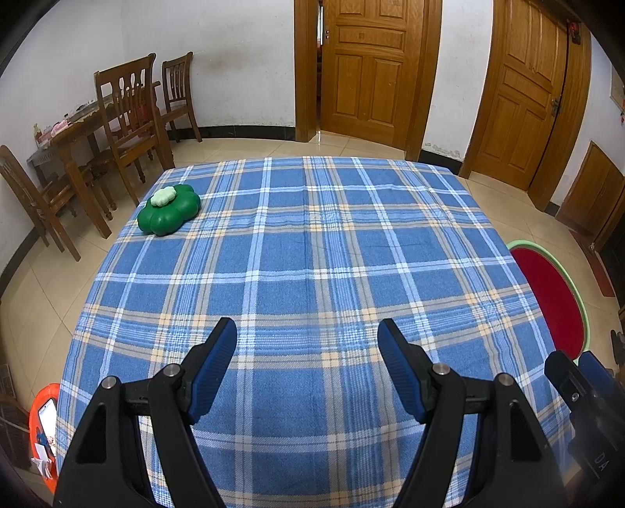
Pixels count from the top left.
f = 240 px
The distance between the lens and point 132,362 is 16 cm.
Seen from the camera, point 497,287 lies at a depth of 21 cm.
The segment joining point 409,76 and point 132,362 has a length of 203 cm.
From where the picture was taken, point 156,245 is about 26 cm away.
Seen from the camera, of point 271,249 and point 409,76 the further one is point 409,76.
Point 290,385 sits 16 cm from the camera.
